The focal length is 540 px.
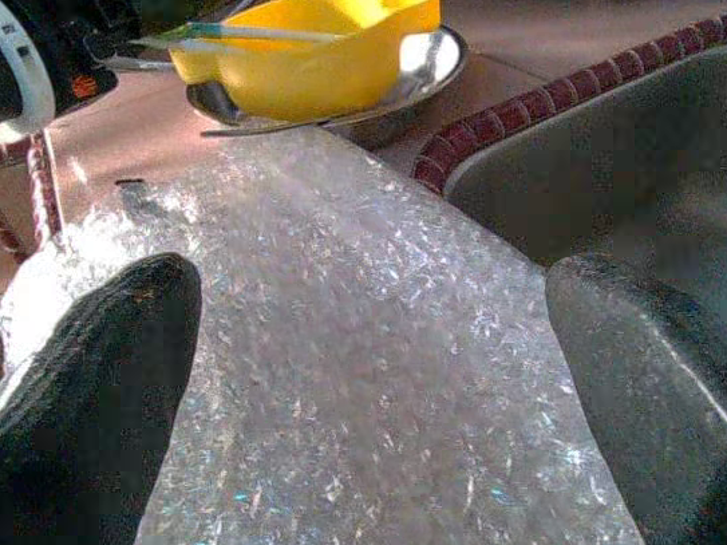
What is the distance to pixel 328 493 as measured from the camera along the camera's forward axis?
0.125 meters

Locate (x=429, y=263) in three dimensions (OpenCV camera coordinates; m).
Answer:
(0.021, -0.003, 0.172)

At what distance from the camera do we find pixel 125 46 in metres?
0.258

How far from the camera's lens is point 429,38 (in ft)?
0.966

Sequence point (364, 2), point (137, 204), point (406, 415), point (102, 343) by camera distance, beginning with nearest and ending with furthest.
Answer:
point (102, 343) < point (406, 415) < point (137, 204) < point (364, 2)

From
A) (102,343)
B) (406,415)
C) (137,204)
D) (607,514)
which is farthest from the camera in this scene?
(137,204)

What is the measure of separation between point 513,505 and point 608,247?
327 millimetres

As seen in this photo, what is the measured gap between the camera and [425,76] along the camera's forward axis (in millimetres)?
289

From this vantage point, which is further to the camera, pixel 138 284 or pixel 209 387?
pixel 209 387

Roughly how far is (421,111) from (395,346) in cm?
18.6

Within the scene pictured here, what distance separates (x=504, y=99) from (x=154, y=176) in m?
0.208

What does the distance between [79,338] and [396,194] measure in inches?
5.80

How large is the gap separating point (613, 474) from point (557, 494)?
3.8 centimetres

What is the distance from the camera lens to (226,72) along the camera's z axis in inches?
10.49

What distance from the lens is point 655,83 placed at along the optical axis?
34.0 centimetres

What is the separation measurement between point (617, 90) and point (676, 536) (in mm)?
321

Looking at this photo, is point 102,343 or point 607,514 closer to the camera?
point 102,343

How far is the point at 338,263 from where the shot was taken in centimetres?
18.3

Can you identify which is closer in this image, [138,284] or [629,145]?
[138,284]

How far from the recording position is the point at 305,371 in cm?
15.2

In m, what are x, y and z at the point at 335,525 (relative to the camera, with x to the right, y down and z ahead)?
(-0.006, 0.055, 0.119)

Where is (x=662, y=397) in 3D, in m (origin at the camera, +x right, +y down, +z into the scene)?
(0.037, 0.016, 0.068)

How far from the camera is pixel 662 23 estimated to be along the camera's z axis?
36.1 centimetres
